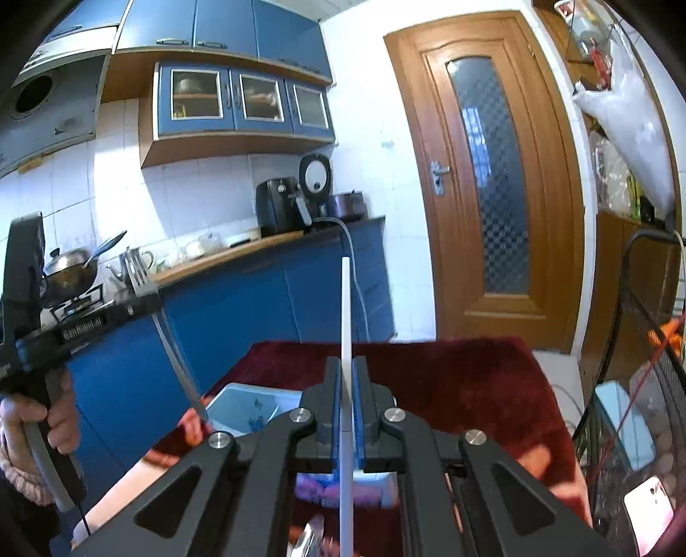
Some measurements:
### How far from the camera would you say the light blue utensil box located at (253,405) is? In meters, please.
Around 0.272 m.

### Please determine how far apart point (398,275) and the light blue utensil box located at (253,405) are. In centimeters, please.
It comes to 140.1 cm.

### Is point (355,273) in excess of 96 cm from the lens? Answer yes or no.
yes

